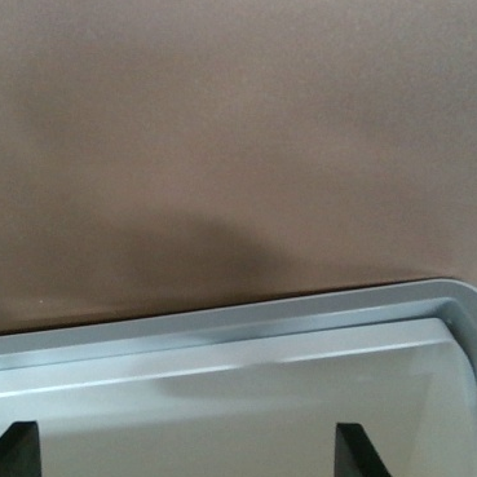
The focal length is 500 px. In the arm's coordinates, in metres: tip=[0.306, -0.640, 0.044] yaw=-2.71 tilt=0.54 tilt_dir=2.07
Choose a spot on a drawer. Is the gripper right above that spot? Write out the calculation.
Drawer: at (189, 334)
Where the gripper would land: (187, 383)
Gap right in the image ≈ 0.002 m
Gap up in the image ≈ 0.013 m
Image right, in the arm's axes = (cos(yaw), sin(yaw)) = (cos(-2.71), sin(-2.71)) = (-0.908, -0.418)
Image up, in the arm's axes = (-sin(yaw), cos(yaw)) = (0.418, -0.908)
Move = gap right * image right + gap up * image up = 0.002 * (-0.908, -0.418) + 0.013 * (0.418, -0.908) = (0.004, -0.013) m
Target = tip + move = (0.306, -0.640) + (0.004, -0.013) = (0.310, -0.653) m
Length of the move = sqrt(0.004^2 + (-0.013)^2) = 0.014 m
Lined up (within 0.02 m)? 0.014 < 0.02, so yes
